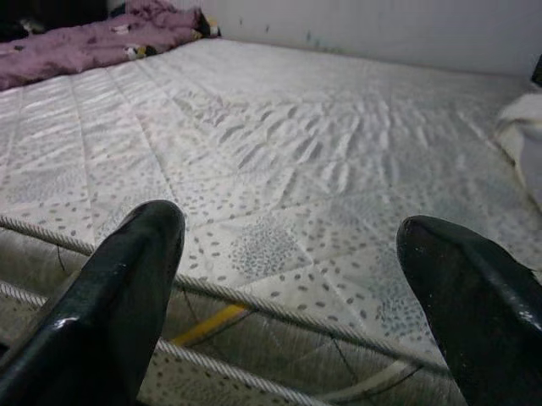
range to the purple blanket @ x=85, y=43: 42.0 inches
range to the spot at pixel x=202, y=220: 15.7 inches
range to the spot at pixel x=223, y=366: 12.3 inches
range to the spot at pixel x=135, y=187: 17.6 inches
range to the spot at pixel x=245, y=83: 36.1 inches
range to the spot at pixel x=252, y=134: 24.5 inches
